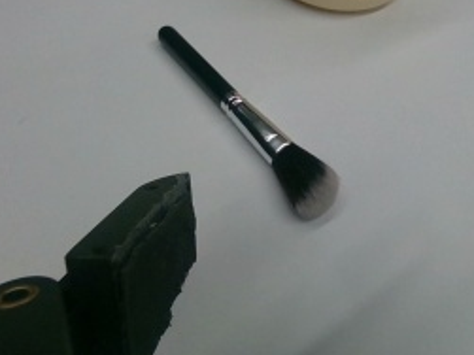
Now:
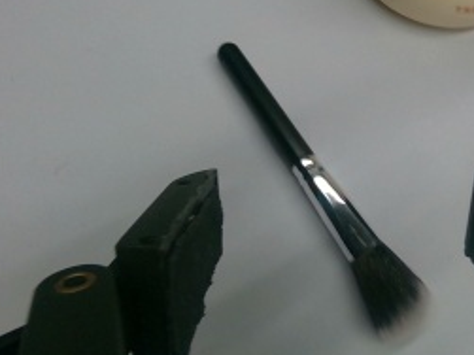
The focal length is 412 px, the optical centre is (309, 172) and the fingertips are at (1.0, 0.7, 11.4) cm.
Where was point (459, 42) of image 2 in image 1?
[364, 22]
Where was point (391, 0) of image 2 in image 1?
out of view
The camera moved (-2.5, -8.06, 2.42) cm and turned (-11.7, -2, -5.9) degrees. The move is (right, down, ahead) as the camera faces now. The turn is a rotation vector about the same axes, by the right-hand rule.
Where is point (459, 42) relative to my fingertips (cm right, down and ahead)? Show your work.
Same point in image 1: (364, 22)
Lens distortion: small
Without the rotation = (364, 22) rotated by (11.7, 2, 5.9) degrees = (407, -75)
Disparity in y = -75 − 42 = -117 px
Pixels from centre = -75 − 172 = -247 px
Depth = (focal length × move down − pixels from centre × move ahead) / disparity = (412 × (-8.06) − (-247) × 2.42) / (-117) = (-3320.72 − (-597.74)) / (-117) = -2722.98 / (-117) = 23.3 cm
Right of the camera = (x − centre x) × depth / focal length = (459 − 309) × 23.3 / 412 = 8.5 cm
Down from the camera = (y − centre y) × depth / focal length = (42 − 172) × 23.3 / 412 = -7.4 cm
From the fingertips = (right, down, depth) − fingertips = (8.5, -7.4, 23.3) − (1.0, 0.7, 11.4) = (7.5, -8.1, 11.9) cm
Would closing now pinch that exact spot? no
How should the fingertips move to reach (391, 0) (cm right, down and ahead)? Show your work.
Same point in image 1: out of view, so can't triangulate
Estimated depth ≈ 22.3 cm
Right of the camera = (x − centre x) × depth / focal length = (391 − 309) × 22.3 / 412 = 4.4 cm
Down from the camera = (y − centre y) × depth / focal length = (0 − 172) × 22.3 / 412 = -9.3 cm
From the fingertips = (right, down, depth) − fingertips = (4.4, -9.3, 22.3) − (1.0, 0.7, 11.4) = (3.4, -10.0, 10.9) cm
Would closing now pinch that exact spot? no
